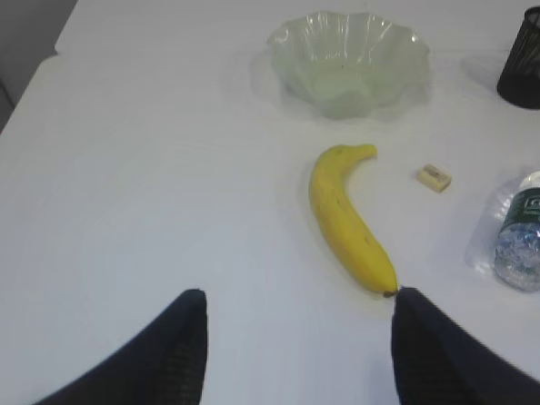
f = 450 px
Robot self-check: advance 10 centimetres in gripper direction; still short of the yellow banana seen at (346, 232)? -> Yes
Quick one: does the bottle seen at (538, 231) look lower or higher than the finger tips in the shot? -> In the shot, the bottle seen at (538, 231) appears higher than the finger tips.
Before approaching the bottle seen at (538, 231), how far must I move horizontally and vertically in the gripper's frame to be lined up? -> Go 20.7 centimetres right and 8.8 centimetres down.
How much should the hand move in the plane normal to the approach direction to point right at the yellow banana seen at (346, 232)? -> Shift 4.7 centimetres right and 9.8 centimetres down.
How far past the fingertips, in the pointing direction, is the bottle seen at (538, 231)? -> About 25.1 centimetres.
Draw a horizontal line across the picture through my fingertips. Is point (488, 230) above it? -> Yes.
